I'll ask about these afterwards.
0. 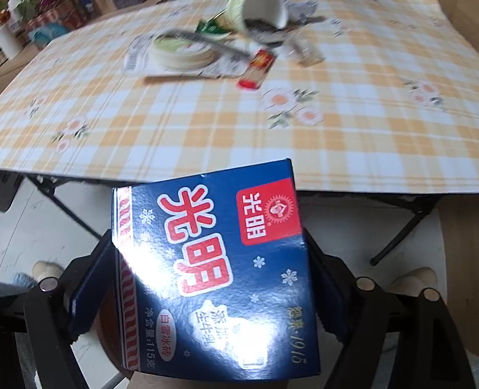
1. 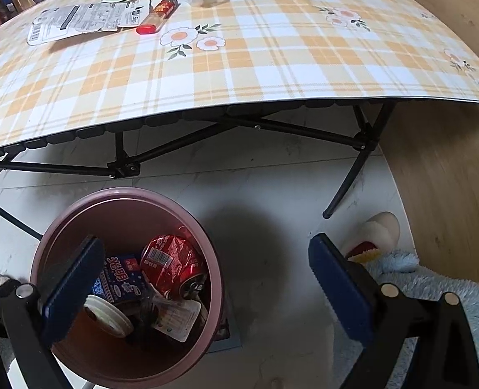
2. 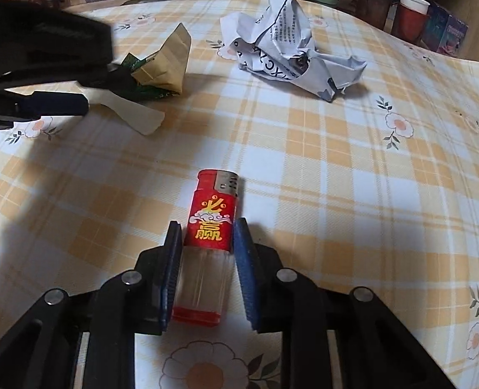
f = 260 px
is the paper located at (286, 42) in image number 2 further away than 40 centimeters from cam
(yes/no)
No.
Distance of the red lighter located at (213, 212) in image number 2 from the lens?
13.0 centimeters.
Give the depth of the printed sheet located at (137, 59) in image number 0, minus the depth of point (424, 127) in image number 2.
8.7 centimeters.
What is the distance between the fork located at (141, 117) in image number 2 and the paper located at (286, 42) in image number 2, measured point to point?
13.2 centimeters.
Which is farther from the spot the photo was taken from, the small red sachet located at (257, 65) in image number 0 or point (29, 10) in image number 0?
Point (29, 10) in image number 0.
